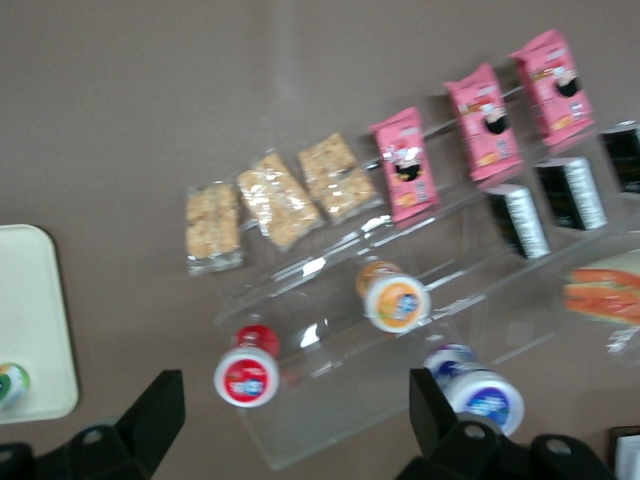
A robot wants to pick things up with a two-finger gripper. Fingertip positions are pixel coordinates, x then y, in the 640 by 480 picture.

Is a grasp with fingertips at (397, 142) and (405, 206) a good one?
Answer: No

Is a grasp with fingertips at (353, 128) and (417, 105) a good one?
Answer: No

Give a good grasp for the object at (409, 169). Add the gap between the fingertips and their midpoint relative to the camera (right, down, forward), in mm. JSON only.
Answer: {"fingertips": [[373, 190], [429, 160]], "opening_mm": 79, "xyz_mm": [95, -80, 474]}

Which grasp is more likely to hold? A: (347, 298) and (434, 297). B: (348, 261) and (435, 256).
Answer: A

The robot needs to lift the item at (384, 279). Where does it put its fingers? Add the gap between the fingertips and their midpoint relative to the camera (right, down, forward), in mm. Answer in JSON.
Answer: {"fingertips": [[360, 319], [422, 272]], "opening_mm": 78, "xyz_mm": [67, 56, 388]}

